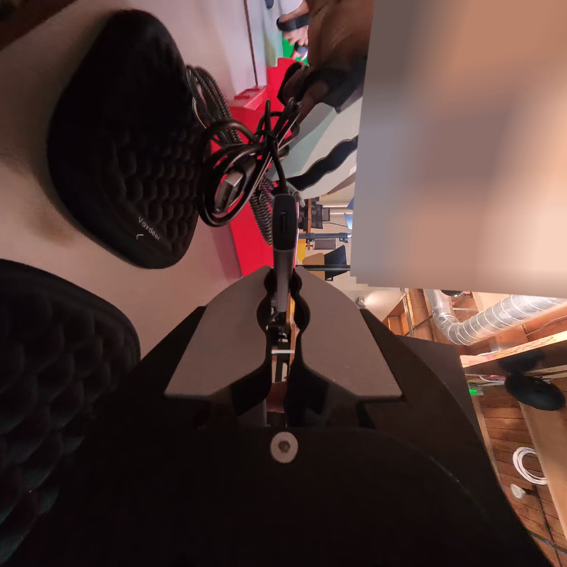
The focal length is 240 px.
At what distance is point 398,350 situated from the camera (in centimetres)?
7.7

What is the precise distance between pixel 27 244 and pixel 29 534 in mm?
125

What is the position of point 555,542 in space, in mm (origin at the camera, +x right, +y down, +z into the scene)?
(2803, 2669, 2453)

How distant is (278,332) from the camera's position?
2.40 m

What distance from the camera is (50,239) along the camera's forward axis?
12.3 centimetres

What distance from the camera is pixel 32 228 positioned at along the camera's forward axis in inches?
4.50

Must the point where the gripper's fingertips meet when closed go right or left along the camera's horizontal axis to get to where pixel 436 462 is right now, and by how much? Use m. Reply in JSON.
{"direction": "right", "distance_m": 0.033}

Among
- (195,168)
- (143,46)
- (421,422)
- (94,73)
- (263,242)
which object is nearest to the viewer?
(421,422)

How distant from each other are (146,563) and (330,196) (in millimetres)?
5006

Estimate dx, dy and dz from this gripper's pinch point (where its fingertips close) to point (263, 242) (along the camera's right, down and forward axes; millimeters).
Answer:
(-33, -62, 259)

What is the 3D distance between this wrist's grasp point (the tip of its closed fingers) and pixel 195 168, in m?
0.16

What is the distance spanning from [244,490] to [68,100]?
0.19 m

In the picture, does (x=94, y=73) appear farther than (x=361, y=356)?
Yes

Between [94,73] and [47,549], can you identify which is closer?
[47,549]

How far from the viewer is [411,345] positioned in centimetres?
67.6

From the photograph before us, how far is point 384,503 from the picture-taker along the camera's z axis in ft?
0.14

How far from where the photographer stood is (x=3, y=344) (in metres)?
0.09

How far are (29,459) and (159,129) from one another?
204mm

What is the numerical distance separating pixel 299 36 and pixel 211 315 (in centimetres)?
99.3

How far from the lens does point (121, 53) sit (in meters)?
0.14

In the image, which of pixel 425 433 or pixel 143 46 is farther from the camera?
pixel 143 46

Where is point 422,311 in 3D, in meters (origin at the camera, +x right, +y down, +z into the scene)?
(2.910, 0.596, 4.972)

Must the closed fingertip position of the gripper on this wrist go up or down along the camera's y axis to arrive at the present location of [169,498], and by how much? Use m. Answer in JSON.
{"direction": "down", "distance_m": 0.047}

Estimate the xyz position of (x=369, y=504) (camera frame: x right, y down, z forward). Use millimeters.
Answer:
(15, 39, 42)

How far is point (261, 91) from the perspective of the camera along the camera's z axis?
37.0 cm

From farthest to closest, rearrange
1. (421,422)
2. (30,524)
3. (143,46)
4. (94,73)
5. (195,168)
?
(195,168)
(143,46)
(94,73)
(30,524)
(421,422)

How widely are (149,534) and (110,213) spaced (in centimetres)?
15.2
